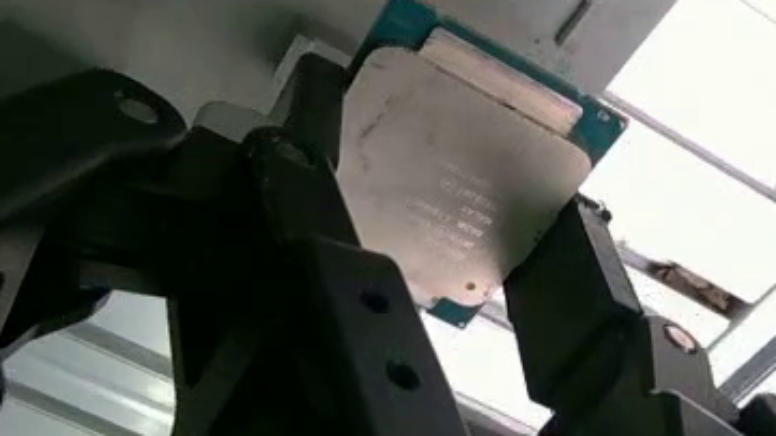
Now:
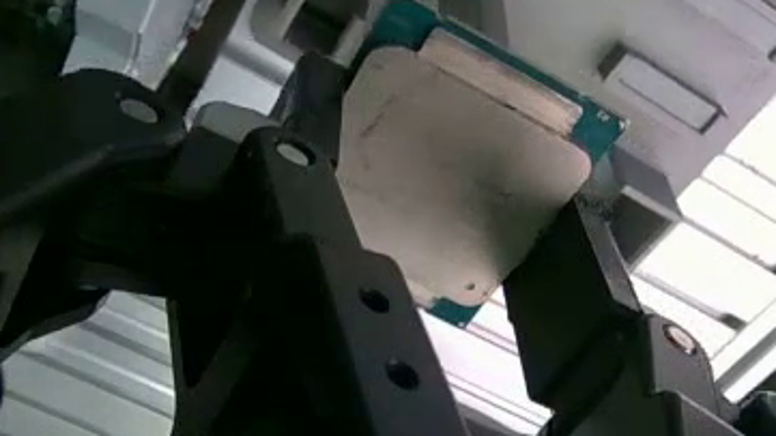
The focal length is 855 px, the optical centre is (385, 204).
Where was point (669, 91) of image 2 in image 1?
hidden
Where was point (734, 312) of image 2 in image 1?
out of view
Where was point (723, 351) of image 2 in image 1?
out of view
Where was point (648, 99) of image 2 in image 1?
hidden
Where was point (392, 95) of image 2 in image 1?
moved
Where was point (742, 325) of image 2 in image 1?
out of view
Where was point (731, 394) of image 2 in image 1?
out of view
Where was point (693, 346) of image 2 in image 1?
on the gripper
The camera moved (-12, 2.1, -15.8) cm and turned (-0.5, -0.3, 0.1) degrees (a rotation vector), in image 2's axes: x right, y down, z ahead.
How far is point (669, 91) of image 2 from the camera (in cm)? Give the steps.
In image 1: hidden, so can't triangulate
Depth ≈ 37.3 cm
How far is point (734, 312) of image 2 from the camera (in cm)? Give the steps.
In image 1: out of view, so can't triangulate
Depth ≈ 45.8 cm
